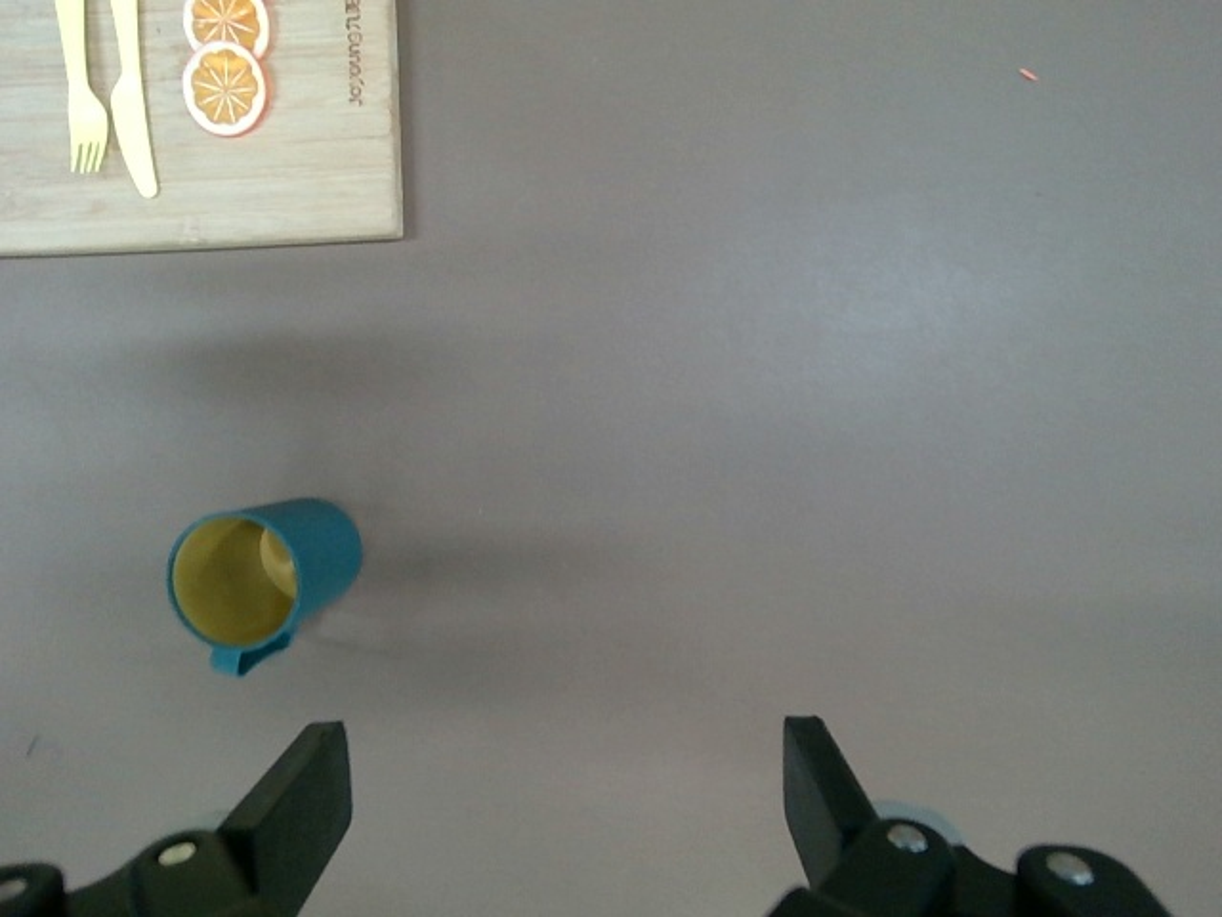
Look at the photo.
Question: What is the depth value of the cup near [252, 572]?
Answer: Estimated at 500 millimetres.

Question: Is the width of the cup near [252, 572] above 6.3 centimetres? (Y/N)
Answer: Y

